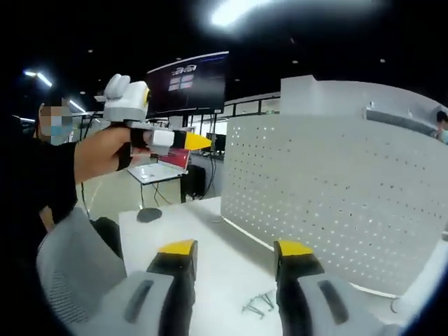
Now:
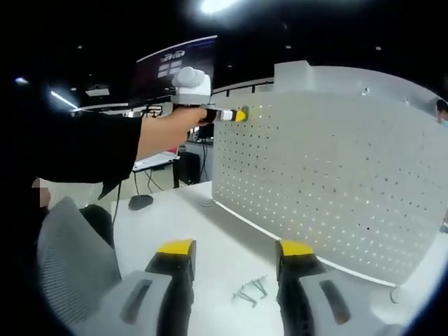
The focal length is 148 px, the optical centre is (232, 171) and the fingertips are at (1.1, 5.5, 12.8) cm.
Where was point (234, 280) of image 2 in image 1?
[242, 293]
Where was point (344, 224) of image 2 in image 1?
[347, 241]
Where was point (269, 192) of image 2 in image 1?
[277, 211]
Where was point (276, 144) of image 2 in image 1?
[281, 164]
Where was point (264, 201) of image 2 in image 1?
[272, 220]
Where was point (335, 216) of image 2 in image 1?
[340, 235]
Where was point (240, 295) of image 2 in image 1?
[249, 307]
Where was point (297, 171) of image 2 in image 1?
[304, 192]
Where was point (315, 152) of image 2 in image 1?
[318, 173]
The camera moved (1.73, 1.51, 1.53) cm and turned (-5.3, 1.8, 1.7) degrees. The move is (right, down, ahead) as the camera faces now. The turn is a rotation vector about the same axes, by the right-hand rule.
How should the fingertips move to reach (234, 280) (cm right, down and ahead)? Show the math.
Match in image 1: (242, 293)
Lens distortion: too large to triangulate
Depth by eye ≈ 23.3 cm
Right of the camera ≈ 0.3 cm
Down from the camera ≈ 21.3 cm
From the fingertips = (right, down, depth) − fingertips = (0.3, 21.3, 23.3) − (1.1, 5.5, 12.8) = (-0.8, 15.8, 10.5) cm
Between the fingers? no
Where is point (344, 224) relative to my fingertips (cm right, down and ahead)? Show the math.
Match in image 1: (347, 241)
Lens distortion: too large to triangulate
Depth by eye ≈ 22.5 cm
Right of the camera ≈ 22.8 cm
Down from the camera ≈ 10.8 cm
From the fingertips = (right, down, depth) − fingertips = (22.8, 10.8, 22.5) − (1.1, 5.5, 12.8) = (21.7, 5.3, 9.7) cm
Between the fingers? no
